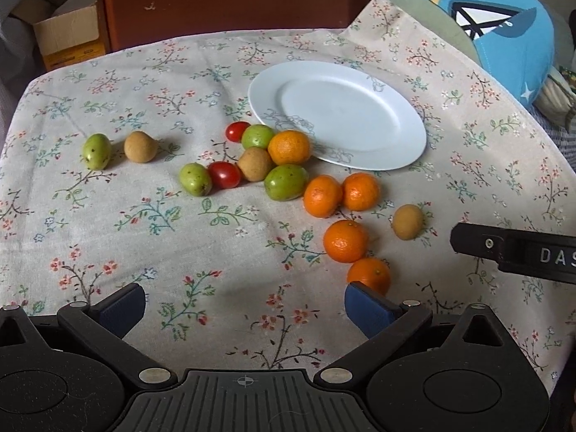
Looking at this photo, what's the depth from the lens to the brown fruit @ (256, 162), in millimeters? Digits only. 245
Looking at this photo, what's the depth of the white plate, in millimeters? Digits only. 319
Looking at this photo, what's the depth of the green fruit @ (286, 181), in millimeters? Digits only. 234
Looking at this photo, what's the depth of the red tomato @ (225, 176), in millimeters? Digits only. 244
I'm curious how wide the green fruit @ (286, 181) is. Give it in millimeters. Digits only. 34
